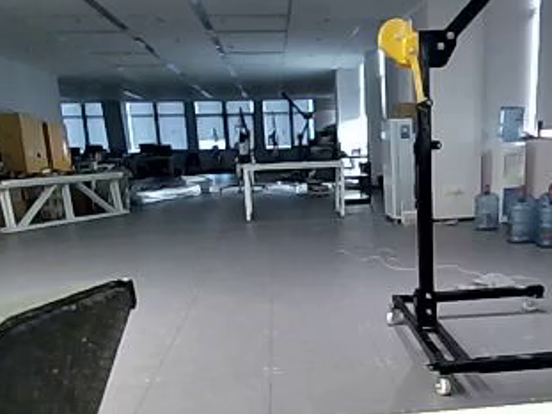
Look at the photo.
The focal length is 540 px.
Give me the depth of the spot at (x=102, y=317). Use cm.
9 centimeters.
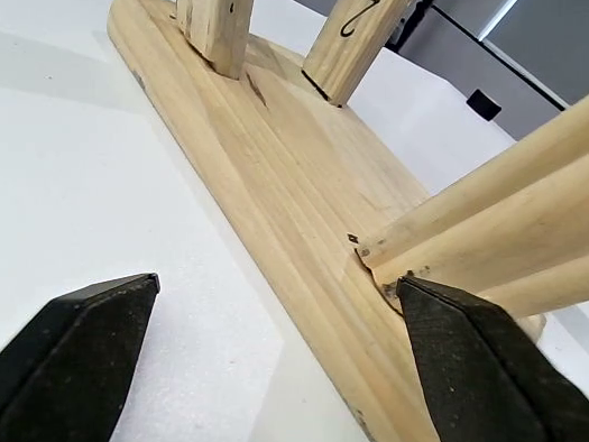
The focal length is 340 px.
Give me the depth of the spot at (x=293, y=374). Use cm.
11 centimeters.
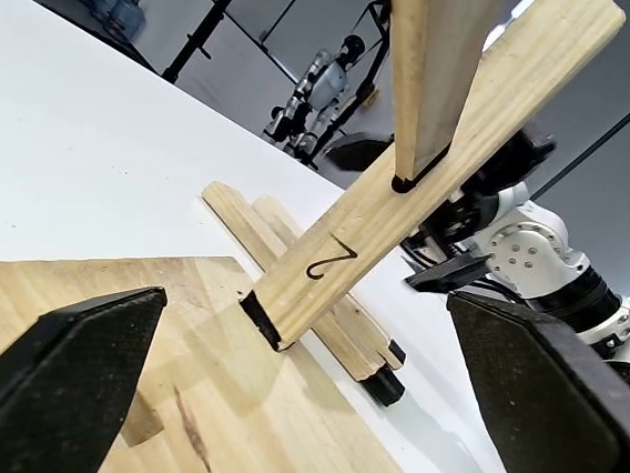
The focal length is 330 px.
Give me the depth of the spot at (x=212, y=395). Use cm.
15 centimeters.
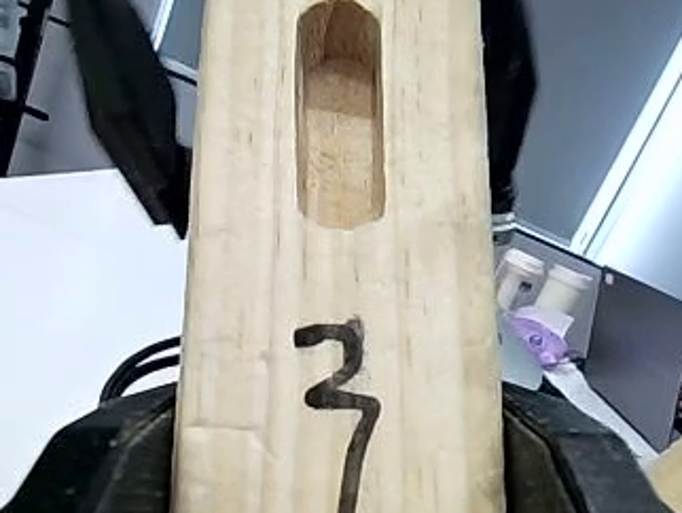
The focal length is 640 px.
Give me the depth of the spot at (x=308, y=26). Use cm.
11 centimeters.
